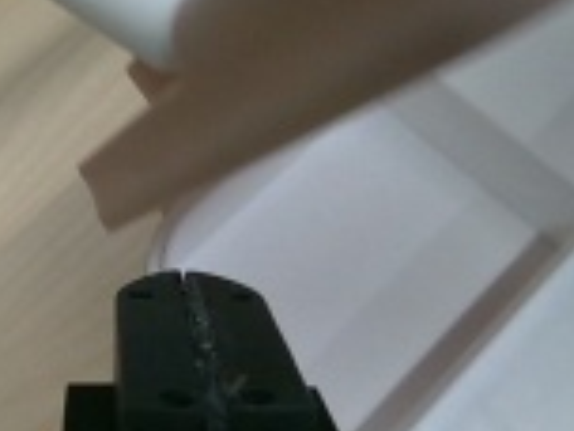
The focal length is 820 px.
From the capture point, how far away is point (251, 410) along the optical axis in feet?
0.27

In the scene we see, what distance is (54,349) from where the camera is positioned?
0.31m

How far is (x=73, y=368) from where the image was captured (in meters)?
0.31

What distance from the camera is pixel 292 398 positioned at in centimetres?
8.4

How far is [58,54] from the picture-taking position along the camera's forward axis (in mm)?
378

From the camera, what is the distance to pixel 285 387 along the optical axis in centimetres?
8.7

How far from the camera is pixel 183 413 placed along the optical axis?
8.0 cm
